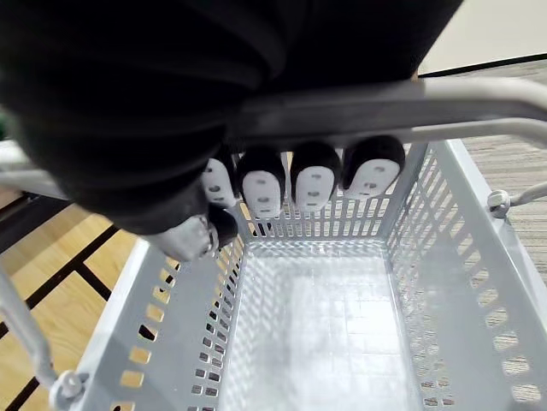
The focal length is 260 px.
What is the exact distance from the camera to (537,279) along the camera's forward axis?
14.1 cm

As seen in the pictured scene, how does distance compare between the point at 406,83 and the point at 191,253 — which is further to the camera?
the point at 191,253

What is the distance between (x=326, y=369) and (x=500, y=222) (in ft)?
0.777

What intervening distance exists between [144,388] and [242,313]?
0.180 metres

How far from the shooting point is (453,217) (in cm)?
21.3

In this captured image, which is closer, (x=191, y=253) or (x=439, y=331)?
(x=191, y=253)

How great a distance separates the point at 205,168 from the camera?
7.5cm

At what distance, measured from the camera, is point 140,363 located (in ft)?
0.602

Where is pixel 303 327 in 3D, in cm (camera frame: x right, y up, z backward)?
(4.8, -14.5, -33.5)

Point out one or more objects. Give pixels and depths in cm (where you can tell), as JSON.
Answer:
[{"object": "basket", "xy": [457, 287], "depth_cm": 21.0}, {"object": "wooden panel", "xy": [61, 314]}]

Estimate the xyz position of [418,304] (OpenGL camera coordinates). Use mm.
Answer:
(165, -96, -280)

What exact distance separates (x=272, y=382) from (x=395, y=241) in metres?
0.238

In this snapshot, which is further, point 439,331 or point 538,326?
point 439,331

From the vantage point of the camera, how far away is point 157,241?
3.31 inches

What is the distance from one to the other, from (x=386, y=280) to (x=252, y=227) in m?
0.209

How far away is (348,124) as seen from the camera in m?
0.073

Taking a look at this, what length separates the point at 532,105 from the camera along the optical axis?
0.063 m

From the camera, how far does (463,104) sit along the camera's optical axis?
0.213ft
